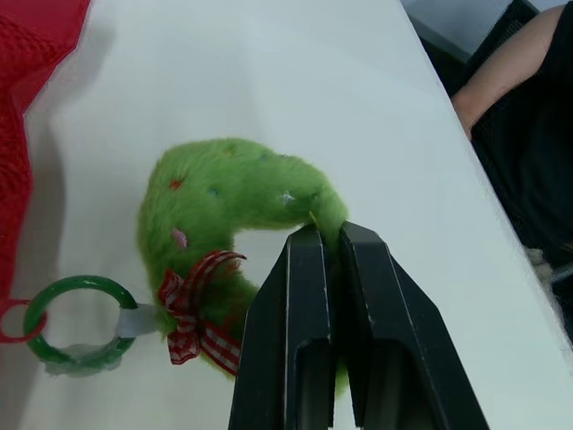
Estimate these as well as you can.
Let me know the depth of the green plush wreath charm at x=230, y=192.
a: 50 cm b: 23 cm c: 11 cm d: 5 cm
c
how far the green plush wreath charm at x=230, y=192 from the spot at x=447, y=344
a: 3 cm b: 7 cm c: 1 cm d: 2 cm
b
How far from the camera would you say the spot at x=55, y=398 is?
a: 20 cm b: 9 cm
b
From the camera, how far is the spot at x=447, y=344?
a: 13 cm b: 6 cm c: 3 cm
b
Can you tell me which is farther away, the spot at x=25, y=179 or the spot at x=247, y=372?
a: the spot at x=247, y=372 b: the spot at x=25, y=179
b
Between the spot at x=281, y=262 and the spot at x=341, y=384, what's the distance? Round it.
3 cm.
Can you measure the spot at x=25, y=179 to the spot at x=247, y=372?
a: 23 cm b: 11 cm
b
